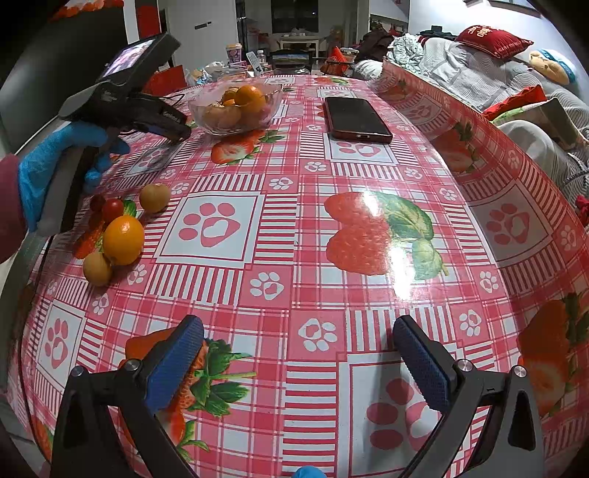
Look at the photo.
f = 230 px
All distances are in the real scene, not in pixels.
point-to-point distance the spot at pixel (x=245, y=403)–the spot at pixel (x=260, y=264): 8.0cm
point-to-point distance the spot at pixel (x=411, y=191)–the spot at pixel (x=117, y=317): 24.7cm
point-to-point distance the spot at pixel (x=145, y=163)–the spot at pixel (x=165, y=425): 28.2cm
estimated depth of the spot at pixel (x=145, y=163): 22.7cm
